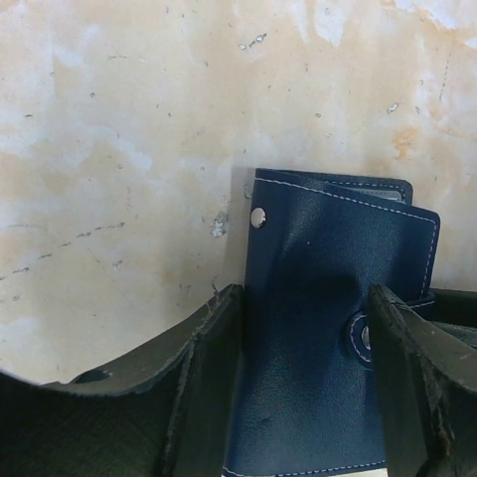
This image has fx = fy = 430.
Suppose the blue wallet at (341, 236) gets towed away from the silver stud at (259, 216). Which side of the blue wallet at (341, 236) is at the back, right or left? left
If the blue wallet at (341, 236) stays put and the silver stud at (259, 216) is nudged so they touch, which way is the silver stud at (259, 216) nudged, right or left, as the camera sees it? right
